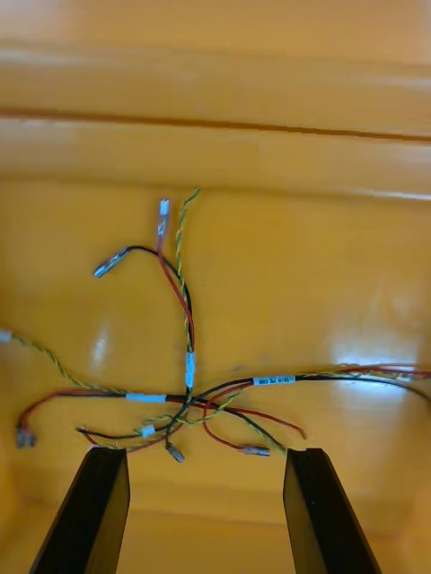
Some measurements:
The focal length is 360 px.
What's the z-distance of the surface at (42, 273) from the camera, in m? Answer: 0.182 m
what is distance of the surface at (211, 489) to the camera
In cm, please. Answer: 25.5 cm
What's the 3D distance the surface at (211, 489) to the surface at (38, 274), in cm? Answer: 19.2 cm
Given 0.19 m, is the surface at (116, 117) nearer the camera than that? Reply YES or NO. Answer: YES
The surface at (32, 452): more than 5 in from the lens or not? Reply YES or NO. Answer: YES
